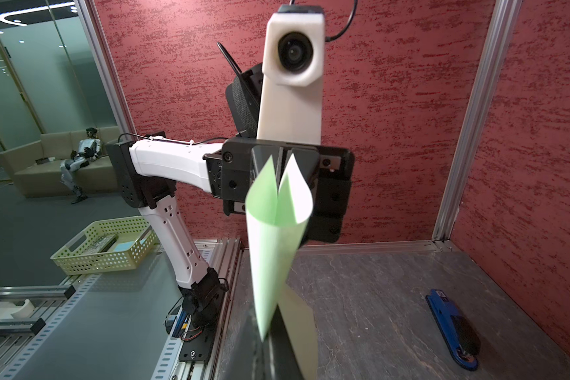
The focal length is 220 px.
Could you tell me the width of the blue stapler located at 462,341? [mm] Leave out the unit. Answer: 57
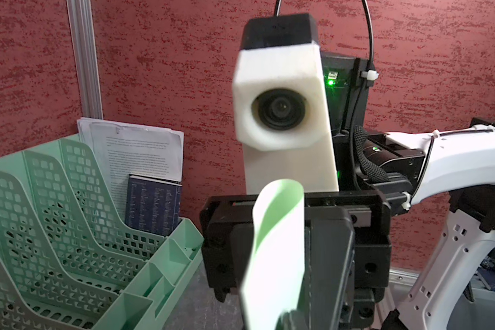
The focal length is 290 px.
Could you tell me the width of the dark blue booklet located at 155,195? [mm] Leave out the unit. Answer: 131
